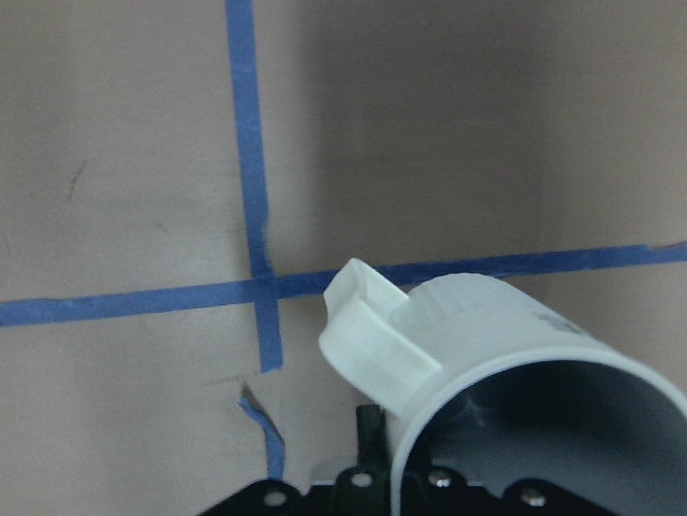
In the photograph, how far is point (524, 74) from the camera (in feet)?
0.691

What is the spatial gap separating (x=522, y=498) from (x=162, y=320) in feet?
0.524

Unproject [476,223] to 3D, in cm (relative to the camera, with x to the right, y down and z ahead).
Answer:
(5.7, -1.6, 22.1)

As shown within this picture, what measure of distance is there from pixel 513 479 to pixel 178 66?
0.663 feet

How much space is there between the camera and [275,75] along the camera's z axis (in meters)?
0.198

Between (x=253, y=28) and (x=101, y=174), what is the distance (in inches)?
3.28

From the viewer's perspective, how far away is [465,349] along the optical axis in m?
0.137

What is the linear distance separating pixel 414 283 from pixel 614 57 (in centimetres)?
13.0

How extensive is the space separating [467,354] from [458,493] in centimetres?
3.8

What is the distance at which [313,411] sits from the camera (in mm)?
229

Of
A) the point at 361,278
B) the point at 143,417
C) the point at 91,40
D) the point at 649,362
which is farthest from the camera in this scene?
the point at 649,362

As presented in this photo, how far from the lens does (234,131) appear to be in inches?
7.90

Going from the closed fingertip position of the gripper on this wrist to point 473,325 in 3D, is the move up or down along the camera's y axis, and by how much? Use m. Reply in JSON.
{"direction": "up", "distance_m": 0.037}

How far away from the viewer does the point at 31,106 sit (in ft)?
0.623

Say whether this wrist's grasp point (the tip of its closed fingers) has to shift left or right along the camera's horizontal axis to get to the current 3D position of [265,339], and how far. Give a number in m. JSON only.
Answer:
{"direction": "left", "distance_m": 0.048}

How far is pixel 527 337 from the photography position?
0.487ft

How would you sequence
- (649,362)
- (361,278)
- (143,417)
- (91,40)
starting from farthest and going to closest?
(649,362), (143,417), (91,40), (361,278)

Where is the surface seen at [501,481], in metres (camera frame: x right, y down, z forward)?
(0.059, 0.084, 0.188)

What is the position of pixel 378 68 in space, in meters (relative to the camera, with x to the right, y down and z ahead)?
(0.013, -0.078, 0.203)

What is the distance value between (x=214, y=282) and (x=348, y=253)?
59 millimetres

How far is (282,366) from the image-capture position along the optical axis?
0.223 m

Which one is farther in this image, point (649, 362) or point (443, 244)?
point (649, 362)

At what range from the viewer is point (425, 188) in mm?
215

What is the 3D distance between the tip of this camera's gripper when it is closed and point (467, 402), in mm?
73

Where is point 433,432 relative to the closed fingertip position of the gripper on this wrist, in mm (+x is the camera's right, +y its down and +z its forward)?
(26, 19, 59)

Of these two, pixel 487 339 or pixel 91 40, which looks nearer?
pixel 487 339

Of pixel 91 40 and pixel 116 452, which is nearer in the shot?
pixel 91 40
